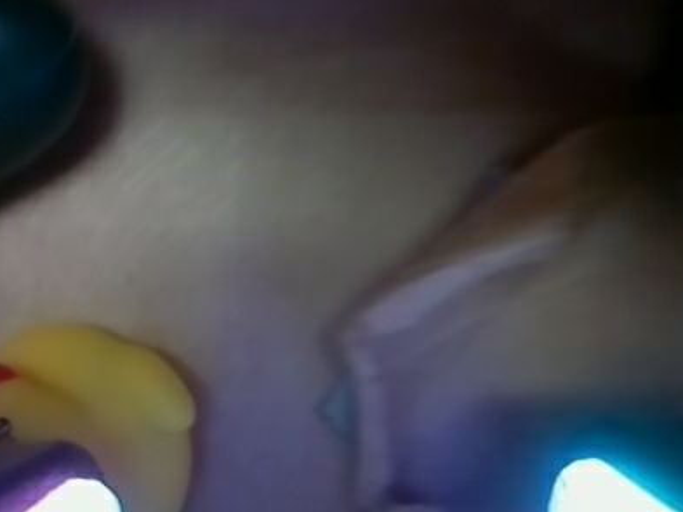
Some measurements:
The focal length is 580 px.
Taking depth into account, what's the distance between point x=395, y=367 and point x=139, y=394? 35 mm
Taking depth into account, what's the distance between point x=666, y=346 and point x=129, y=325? 78 mm
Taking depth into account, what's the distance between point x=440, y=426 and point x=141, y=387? 42 mm
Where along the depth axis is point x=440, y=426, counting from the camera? 82 mm
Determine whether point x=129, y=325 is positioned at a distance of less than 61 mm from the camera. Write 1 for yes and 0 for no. 0
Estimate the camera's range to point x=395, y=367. 81 mm
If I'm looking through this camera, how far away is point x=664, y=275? 85 mm
